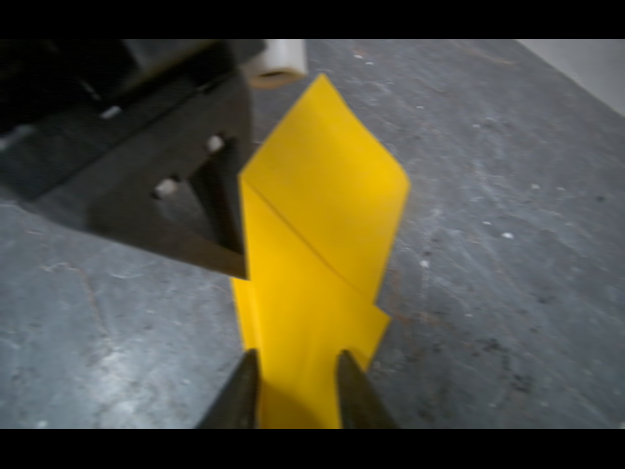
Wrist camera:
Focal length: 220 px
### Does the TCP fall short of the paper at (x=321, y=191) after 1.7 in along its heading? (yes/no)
yes

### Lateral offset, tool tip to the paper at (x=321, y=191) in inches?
0.6 in right

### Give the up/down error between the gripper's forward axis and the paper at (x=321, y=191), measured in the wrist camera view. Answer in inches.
2.1 in up

